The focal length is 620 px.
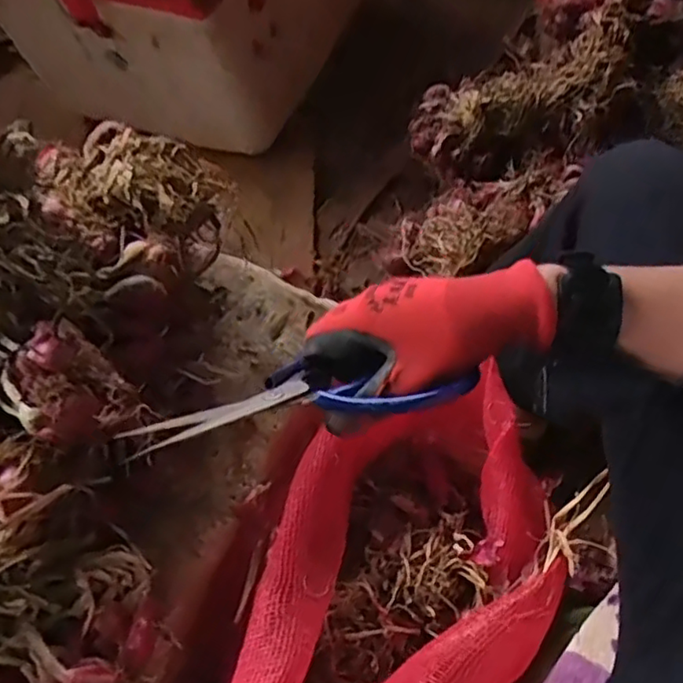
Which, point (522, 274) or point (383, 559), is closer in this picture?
point (522, 274)

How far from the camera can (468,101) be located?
39.36 inches

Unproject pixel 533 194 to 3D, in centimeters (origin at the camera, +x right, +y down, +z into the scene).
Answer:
(31.1, -22.8, 96.8)

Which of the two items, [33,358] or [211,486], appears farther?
[211,486]

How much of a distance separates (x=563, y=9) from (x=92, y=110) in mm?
845

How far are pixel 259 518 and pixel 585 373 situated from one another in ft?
1.068

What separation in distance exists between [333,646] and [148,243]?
0.376 m

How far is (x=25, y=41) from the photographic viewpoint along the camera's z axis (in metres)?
1.152

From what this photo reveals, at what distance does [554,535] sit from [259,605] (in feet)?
0.859

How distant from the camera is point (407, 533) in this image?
57.5cm

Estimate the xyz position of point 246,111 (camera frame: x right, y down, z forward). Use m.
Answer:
(-0.135, -0.360, 1.088)

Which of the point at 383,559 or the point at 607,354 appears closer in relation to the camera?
the point at 607,354

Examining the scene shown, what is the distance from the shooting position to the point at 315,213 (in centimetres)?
109.4

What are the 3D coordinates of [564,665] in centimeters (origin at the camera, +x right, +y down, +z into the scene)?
(18.4, 26.7, 46.2)

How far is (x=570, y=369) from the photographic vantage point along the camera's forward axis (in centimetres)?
35.4

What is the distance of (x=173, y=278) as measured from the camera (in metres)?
0.545

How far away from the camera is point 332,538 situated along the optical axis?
0.514 metres

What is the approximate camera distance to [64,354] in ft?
1.565

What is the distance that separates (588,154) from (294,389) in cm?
83.6

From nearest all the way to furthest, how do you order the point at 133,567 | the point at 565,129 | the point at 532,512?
the point at 133,567
the point at 532,512
the point at 565,129

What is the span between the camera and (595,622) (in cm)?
47.8

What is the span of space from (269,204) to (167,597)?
2.408ft

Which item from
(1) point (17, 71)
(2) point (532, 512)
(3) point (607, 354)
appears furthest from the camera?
(1) point (17, 71)
